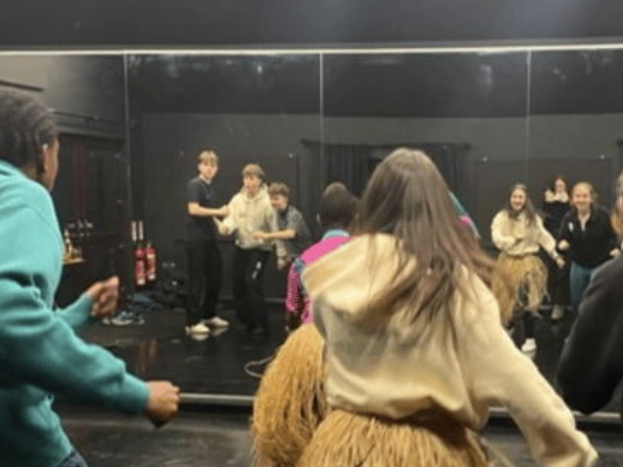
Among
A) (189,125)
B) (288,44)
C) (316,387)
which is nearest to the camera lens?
(316,387)

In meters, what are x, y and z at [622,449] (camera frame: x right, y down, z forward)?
(1.63, 1.13, 4.04)

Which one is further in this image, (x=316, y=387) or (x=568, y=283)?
(x=568, y=283)

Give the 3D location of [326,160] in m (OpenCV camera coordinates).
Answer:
(0.10, -0.48, 4.93)

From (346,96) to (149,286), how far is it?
85.2 inches

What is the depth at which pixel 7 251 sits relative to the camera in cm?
127

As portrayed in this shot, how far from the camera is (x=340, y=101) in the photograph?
4755 mm

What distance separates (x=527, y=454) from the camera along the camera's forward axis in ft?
12.8

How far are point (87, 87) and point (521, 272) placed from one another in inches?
121

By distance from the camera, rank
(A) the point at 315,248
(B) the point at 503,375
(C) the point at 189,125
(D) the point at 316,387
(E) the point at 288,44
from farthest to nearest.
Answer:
(C) the point at 189,125, (E) the point at 288,44, (A) the point at 315,248, (D) the point at 316,387, (B) the point at 503,375

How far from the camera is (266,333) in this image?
5728 millimetres

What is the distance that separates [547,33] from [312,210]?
191 centimetres

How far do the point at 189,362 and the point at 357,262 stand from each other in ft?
13.1

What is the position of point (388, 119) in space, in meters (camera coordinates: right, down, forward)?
(0.49, -0.72, 4.74)

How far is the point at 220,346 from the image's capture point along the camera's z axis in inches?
220

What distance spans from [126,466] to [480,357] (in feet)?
9.13

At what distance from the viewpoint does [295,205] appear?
5.21m

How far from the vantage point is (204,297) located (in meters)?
5.66

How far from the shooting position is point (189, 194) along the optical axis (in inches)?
213

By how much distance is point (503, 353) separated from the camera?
4.60ft

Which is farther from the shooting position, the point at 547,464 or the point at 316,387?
the point at 316,387

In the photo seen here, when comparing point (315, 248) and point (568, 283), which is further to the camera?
point (568, 283)

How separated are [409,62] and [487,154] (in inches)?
32.5
